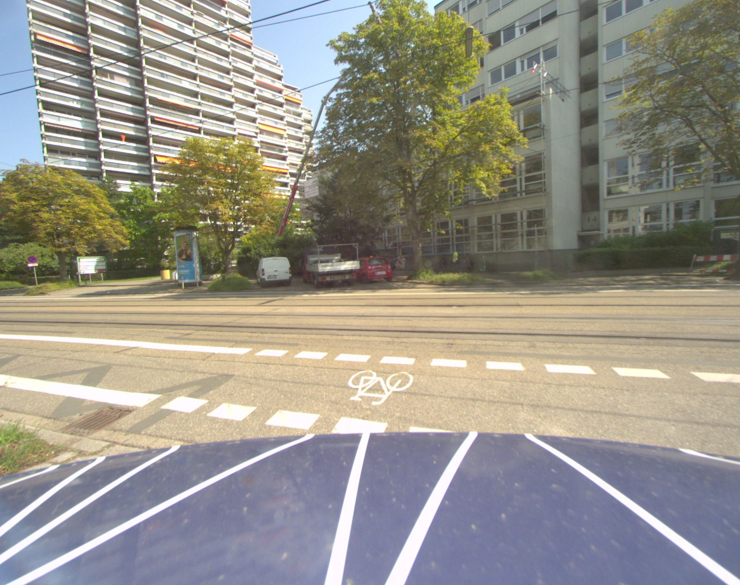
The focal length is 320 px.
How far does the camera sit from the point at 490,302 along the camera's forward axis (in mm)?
9162

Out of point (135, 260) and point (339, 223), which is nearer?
point (339, 223)

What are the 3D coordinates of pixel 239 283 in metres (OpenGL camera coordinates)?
(-7.53, 0.56, -18.09)

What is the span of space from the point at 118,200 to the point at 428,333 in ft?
163

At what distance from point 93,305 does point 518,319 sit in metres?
17.5

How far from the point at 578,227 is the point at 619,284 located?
15797 mm

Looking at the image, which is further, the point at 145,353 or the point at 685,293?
the point at 685,293

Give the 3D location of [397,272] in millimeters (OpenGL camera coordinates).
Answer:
(1978, 1525, -23313)

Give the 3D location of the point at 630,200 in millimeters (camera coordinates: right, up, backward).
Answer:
(19124, 6785, -23158)

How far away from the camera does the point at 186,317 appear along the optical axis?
9.89 m

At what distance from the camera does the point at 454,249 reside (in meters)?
26.0

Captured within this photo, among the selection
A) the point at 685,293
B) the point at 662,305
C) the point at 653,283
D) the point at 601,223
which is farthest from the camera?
the point at 601,223

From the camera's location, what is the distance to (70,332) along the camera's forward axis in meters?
8.45

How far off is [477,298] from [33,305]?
21122mm

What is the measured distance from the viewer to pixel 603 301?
854 cm

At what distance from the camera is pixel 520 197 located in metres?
21.8

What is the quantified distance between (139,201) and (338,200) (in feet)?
108

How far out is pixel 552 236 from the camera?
20834 mm

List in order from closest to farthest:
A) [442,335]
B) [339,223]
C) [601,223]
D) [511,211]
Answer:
[442,335] → [339,223] → [511,211] → [601,223]

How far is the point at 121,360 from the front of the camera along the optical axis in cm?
584

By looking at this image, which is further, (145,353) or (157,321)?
(157,321)

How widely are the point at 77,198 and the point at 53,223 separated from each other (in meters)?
6.14

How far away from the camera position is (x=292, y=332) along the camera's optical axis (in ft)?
23.2
